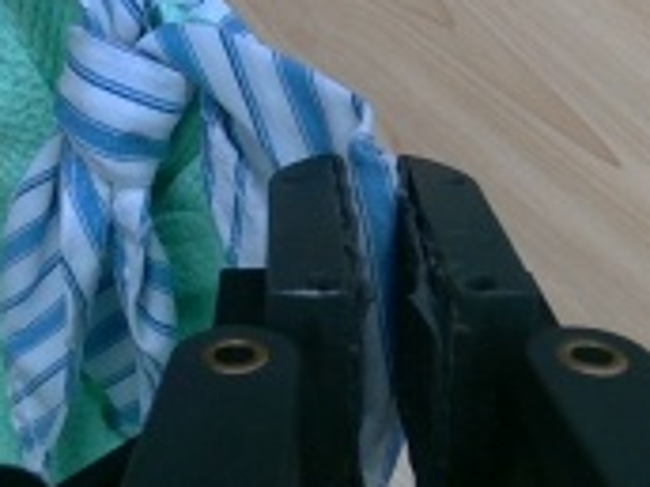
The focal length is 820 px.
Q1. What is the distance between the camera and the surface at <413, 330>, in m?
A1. It's 0.085 metres away.

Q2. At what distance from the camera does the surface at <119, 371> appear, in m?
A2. 0.132 metres.

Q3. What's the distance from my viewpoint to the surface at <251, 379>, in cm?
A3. The depth is 6.6 centimetres.

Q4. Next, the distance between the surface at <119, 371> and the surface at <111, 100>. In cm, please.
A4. My estimate is 5.1 centimetres.

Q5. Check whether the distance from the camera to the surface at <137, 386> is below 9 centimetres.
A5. no

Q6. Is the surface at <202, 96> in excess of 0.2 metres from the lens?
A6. no

